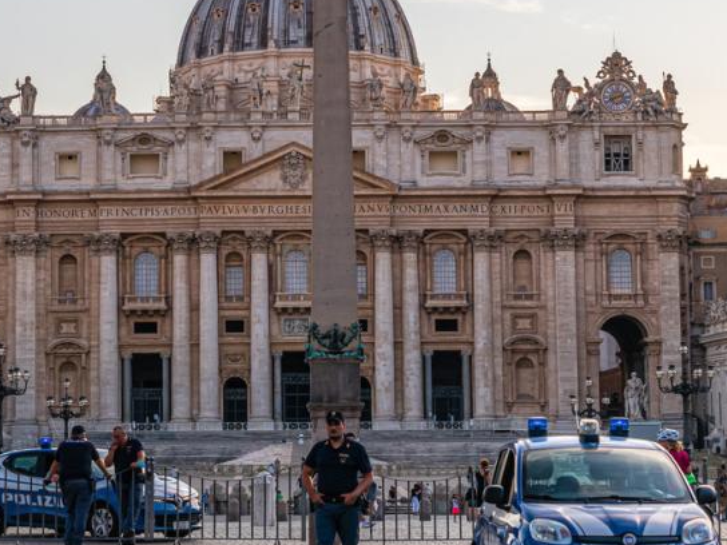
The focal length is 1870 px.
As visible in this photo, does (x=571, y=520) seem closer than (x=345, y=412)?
Yes

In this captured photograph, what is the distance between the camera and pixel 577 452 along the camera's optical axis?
1825 cm

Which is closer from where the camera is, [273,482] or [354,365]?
[354,365]

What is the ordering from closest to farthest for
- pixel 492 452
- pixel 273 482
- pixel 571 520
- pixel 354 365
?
pixel 571 520 < pixel 354 365 < pixel 273 482 < pixel 492 452

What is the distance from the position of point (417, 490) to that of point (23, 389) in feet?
77.7

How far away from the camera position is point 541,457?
18.2 meters

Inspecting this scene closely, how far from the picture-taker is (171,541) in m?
29.2

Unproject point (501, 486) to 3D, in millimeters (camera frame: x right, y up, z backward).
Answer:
(1370, -2128, -18609)

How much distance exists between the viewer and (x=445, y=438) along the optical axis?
79.2m

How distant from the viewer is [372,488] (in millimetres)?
22107

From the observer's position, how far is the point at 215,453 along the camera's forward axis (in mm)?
76488

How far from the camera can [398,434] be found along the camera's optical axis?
7944 cm

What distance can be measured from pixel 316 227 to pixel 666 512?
42.3 feet

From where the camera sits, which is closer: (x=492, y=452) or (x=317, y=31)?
(x=317, y=31)

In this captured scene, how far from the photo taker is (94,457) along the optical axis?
91.9 ft

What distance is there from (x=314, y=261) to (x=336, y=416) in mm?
10496

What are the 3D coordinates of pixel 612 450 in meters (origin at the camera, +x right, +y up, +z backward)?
(2.42, -1.74, -18.31)

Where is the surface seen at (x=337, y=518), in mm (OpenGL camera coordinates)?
(-272, -2564, -19432)

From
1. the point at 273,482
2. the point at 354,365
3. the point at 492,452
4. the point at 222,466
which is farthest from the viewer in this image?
the point at 492,452

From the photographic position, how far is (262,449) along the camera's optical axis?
72511 millimetres

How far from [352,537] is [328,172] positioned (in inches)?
421

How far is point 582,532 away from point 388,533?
60.1ft

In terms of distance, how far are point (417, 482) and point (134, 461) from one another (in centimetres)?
1710
